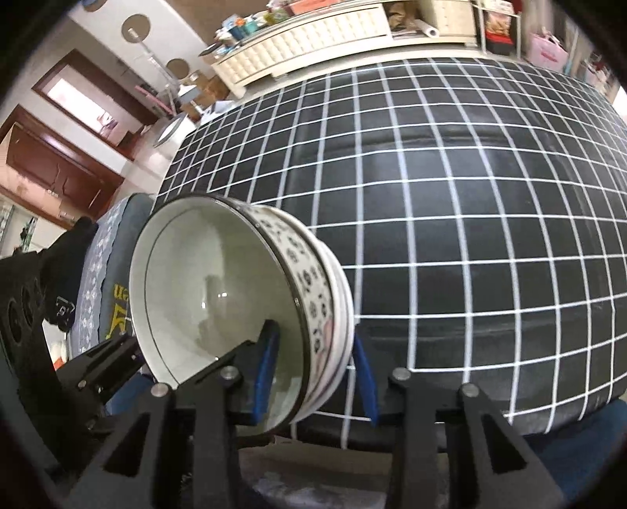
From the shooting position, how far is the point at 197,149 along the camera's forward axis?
44.5cm

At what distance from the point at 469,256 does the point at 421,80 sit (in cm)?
30.6

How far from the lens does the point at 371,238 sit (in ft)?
0.756

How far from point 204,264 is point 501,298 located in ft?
0.759

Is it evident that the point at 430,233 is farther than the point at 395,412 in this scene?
Yes

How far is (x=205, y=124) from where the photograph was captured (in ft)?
1.598

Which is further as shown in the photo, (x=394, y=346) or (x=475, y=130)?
(x=475, y=130)

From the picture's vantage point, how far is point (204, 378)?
2.86 inches

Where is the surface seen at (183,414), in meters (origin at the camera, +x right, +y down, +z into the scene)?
(-0.044, 0.050, 0.060)

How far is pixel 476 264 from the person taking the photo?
0.182 m

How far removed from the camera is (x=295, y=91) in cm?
37.7

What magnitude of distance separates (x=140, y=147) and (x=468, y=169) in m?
3.450

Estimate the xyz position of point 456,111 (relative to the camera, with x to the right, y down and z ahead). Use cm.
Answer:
(19.6, -21.2, 23.4)

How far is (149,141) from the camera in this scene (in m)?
2.085

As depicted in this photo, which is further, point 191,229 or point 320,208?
point 320,208

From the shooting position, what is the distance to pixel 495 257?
175 millimetres

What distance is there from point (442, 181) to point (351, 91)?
23.8 centimetres
